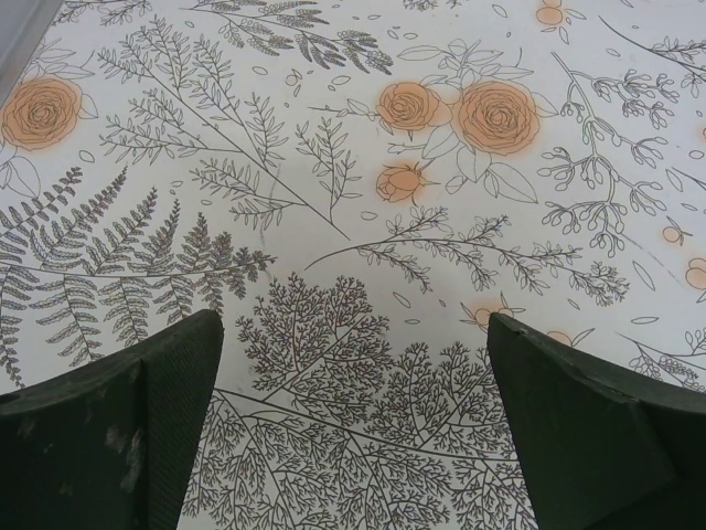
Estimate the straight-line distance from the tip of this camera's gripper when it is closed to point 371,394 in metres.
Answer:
0.037

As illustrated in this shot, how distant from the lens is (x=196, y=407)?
0.126m

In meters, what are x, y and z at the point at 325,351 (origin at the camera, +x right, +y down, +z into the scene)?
(-0.009, 0.034, 0.173)

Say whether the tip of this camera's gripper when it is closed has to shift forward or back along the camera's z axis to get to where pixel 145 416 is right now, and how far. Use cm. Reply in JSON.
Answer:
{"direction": "back", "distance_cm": 5.3}

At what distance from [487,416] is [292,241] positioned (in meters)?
0.105

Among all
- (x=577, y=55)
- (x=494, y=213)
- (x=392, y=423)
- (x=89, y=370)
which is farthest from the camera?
(x=577, y=55)

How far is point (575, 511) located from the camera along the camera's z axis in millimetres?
89

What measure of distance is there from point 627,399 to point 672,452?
0.50 inches

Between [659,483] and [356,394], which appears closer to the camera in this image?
[659,483]

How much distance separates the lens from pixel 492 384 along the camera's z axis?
168 millimetres

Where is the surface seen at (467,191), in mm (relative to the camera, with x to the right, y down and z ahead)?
(52, -33, 190)

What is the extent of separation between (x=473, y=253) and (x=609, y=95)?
4.09 inches

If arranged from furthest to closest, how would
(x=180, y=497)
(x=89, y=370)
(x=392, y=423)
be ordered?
1. (x=392, y=423)
2. (x=180, y=497)
3. (x=89, y=370)

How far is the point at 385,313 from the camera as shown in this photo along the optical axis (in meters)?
0.176

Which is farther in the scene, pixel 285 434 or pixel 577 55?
pixel 577 55

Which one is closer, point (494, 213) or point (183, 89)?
point (494, 213)

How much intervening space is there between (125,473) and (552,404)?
9.4 cm

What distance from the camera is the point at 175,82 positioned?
0.210 meters

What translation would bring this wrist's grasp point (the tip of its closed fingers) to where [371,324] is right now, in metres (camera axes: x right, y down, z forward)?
(0.008, 0.005, 0.026)

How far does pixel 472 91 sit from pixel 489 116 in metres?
0.015

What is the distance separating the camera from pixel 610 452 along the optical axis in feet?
0.250

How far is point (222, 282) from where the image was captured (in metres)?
0.182

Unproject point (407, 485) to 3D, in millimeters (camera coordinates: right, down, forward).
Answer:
(22, 81, 159)

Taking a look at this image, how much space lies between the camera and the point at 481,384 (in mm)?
168

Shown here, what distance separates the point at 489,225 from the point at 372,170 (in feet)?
0.186

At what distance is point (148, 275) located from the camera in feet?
0.603

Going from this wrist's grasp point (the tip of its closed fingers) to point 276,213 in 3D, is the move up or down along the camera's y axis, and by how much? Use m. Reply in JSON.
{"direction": "up", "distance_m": 0.042}
